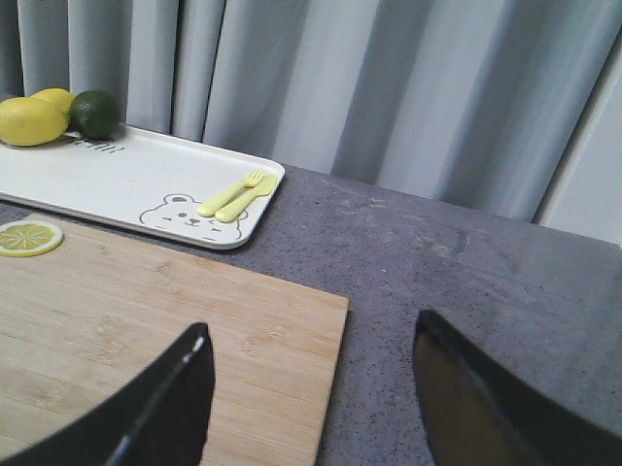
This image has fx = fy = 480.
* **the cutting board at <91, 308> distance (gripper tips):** 31.3 cm.
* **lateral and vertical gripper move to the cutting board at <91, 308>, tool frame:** Left: 17.3 cm, then down: 12.4 cm.
